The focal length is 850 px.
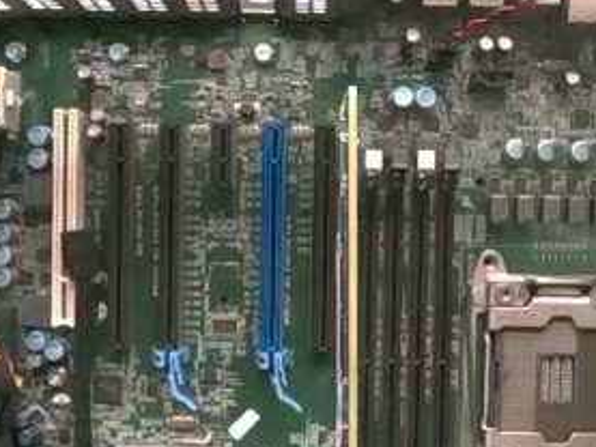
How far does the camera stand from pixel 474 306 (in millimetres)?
341

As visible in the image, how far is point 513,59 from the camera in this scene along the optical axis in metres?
0.344

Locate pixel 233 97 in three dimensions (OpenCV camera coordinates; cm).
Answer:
(-2.6, -5.0, 34.4)

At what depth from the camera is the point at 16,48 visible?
343 millimetres

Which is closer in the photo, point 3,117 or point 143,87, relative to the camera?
point 3,117

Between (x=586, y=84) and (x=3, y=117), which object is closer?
(x=3, y=117)

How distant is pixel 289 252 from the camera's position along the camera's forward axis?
34.3 centimetres

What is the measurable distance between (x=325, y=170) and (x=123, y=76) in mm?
90

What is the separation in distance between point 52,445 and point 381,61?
0.206 m

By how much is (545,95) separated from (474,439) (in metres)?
0.141

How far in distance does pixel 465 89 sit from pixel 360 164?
5.2cm

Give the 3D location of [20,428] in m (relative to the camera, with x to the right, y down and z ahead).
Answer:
(-0.111, 0.082, 0.334)

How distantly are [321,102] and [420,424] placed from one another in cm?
13.6

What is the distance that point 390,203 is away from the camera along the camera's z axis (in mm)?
340

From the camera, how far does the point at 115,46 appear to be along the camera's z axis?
34.2 centimetres

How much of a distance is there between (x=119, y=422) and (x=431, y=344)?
131 mm

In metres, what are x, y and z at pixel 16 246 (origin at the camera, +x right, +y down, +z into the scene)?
(-0.114, 0.009, 0.342)

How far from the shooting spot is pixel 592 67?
34.3 centimetres

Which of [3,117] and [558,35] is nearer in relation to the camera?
[3,117]

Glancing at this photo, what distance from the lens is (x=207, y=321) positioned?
1.125 feet

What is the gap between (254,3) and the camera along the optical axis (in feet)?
1.047
